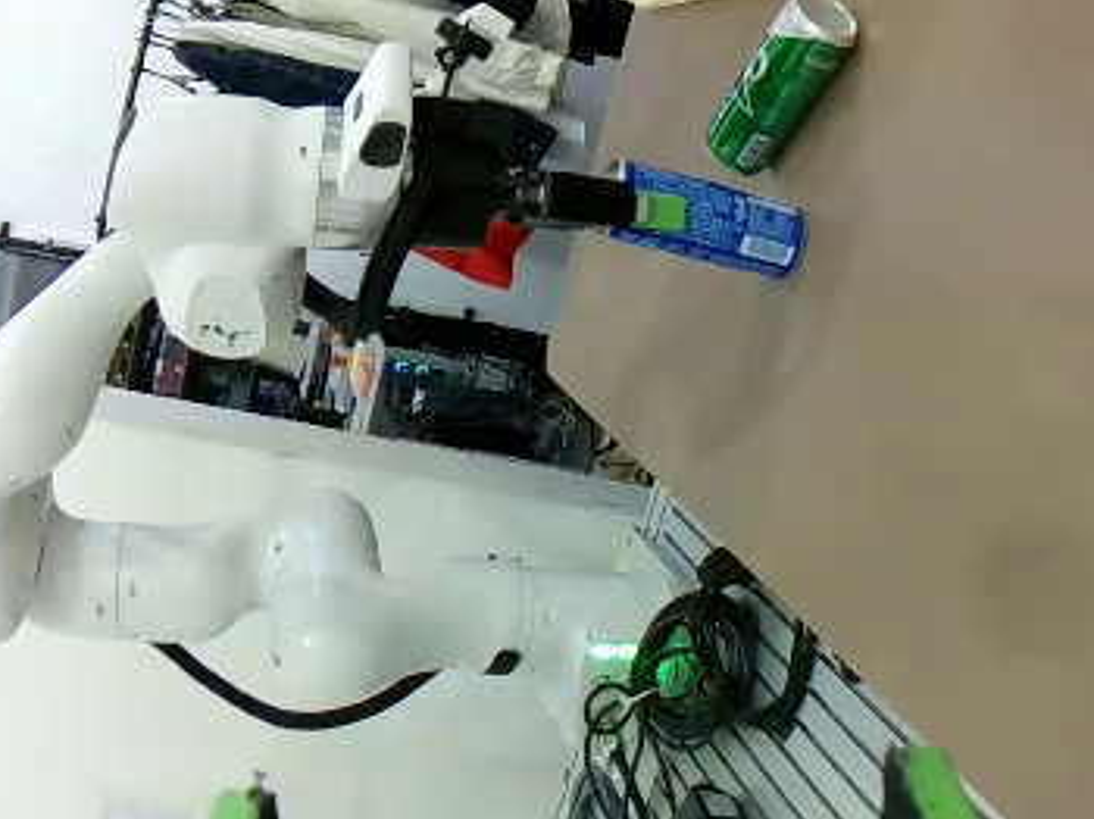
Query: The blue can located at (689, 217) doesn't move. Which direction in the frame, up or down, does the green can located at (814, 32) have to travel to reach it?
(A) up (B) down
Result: B
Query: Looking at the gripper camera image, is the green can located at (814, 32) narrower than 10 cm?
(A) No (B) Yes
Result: B
